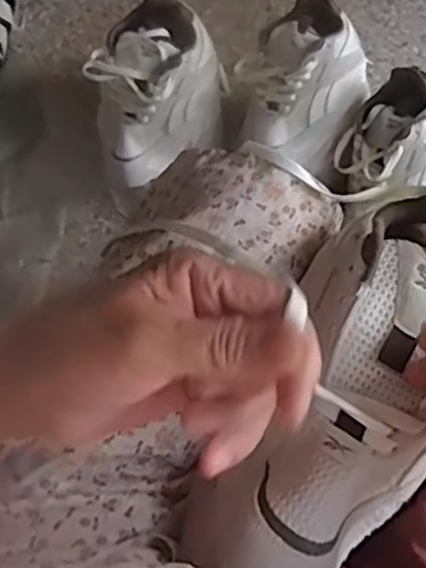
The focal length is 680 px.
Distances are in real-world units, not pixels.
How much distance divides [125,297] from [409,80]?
0.586 metres

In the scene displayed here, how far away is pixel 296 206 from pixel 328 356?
9.9 centimetres

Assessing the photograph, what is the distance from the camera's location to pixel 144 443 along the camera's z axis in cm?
39.4

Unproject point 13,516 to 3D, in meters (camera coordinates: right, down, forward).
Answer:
(-0.097, 0.112, 0.378)

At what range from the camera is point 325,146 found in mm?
802

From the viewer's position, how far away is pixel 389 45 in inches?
37.26

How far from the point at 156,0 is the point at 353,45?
0.796 ft

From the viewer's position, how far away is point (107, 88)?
32.21 inches

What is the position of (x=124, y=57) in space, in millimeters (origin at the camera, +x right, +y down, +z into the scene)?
(-107, -269, 788)

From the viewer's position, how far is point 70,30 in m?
0.996

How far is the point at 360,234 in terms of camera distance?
1.218 feet

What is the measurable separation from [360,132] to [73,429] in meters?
0.587

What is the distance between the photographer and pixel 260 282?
26.8 cm

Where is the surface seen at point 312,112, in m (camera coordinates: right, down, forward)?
(0.117, -0.202, 0.779)

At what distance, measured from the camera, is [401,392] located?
35.4cm

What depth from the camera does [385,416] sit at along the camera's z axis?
0.355 m

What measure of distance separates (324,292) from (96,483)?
157mm
